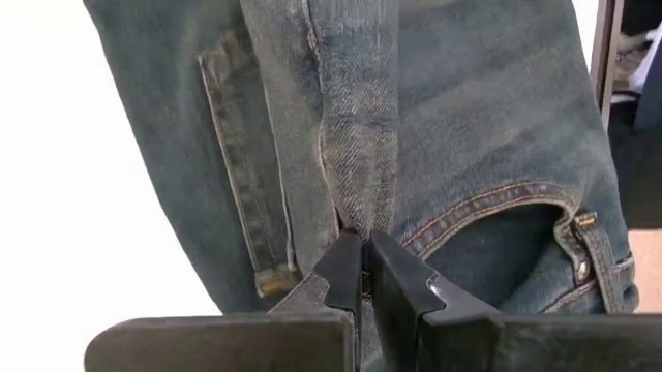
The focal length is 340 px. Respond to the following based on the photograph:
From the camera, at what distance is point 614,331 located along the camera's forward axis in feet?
0.116

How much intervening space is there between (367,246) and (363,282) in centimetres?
1.0

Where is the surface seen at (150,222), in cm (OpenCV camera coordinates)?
(-11.4, 2.1, 20.7)

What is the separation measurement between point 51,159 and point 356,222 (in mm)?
197

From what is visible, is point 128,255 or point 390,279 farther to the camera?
point 128,255

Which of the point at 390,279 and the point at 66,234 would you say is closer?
the point at 390,279

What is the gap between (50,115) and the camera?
0.193m

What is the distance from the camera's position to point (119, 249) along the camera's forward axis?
0.206 metres

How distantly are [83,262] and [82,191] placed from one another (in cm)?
4.4

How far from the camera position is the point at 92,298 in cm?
20.6

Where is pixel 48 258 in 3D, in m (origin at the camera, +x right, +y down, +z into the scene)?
(-0.173, 0.042, 0.200)

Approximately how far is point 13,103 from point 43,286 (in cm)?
10.9

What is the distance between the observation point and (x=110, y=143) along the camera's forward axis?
199mm

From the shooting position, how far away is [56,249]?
20.0 centimetres

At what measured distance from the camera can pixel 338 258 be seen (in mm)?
83

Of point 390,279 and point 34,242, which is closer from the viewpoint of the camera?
point 390,279

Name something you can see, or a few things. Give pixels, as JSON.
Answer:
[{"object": "back pocket", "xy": [246, 155]}]

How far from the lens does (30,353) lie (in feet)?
0.668
